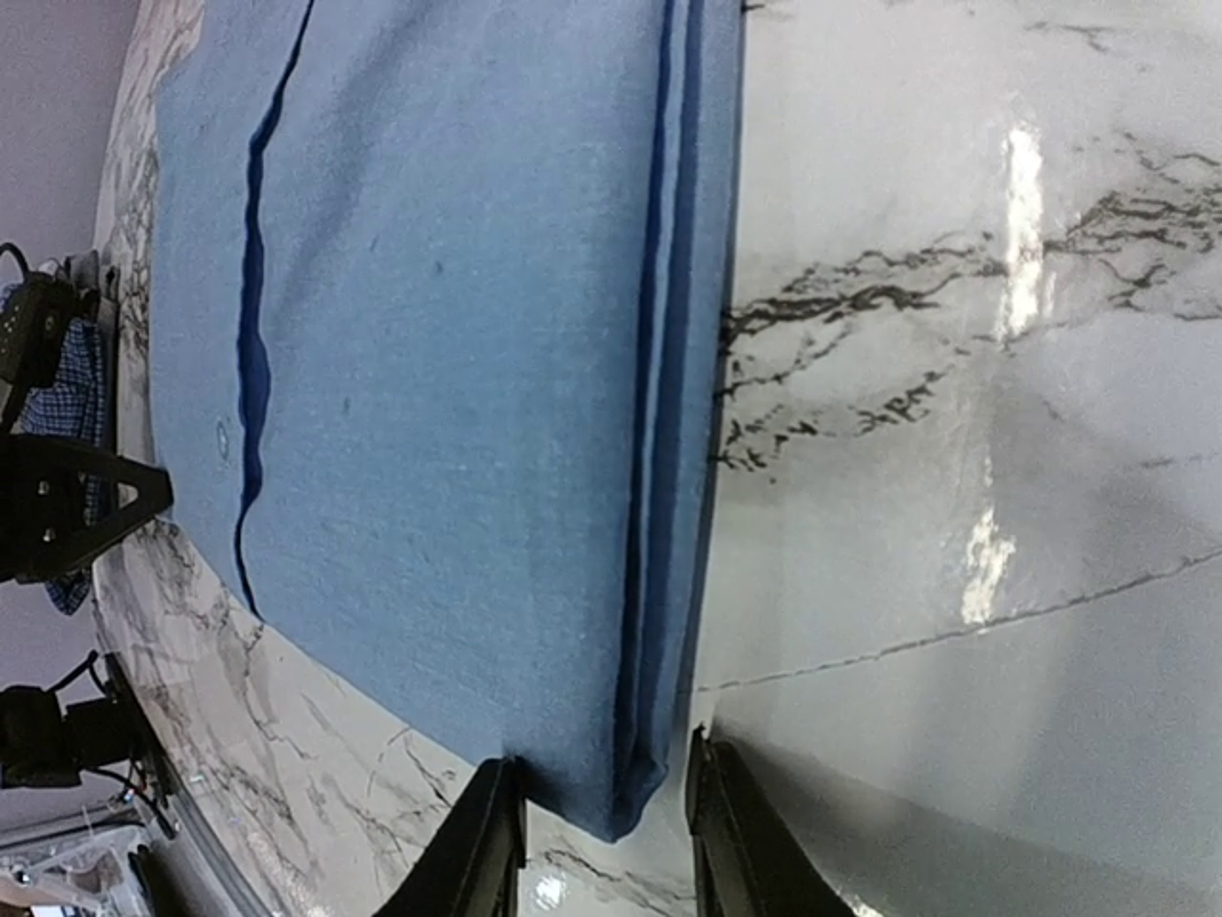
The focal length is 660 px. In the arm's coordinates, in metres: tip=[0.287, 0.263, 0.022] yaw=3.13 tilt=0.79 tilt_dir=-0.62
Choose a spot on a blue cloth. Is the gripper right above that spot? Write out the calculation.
Blue cloth: at (461, 335)
Where the gripper would land: (616, 778)
Error right in the picture ≈ -0.034 m
Error up in the picture ≈ 0.073 m
Picture right, in the arm's axes = (cos(yaw), sin(yaw)) = (cos(3.13), sin(3.13)) = (-1.000, 0.012)
Picture up, in the arm's axes = (-sin(yaw), cos(yaw)) = (-0.012, -1.000)
Move = error right * picture right + error up * picture up = -0.034 * (-1.000, 0.012) + 0.073 * (-0.012, -1.000) = (0.033, -0.073) m
New position = tip + move = (0.287, 0.263) + (0.033, -0.073) = (0.320, 0.190) m
Distance to move = sqrt(0.033^2 + (-0.073)^2) = 0.080 m
Lined up (within 0.02 m)? 0.080 >= 0.02, so no
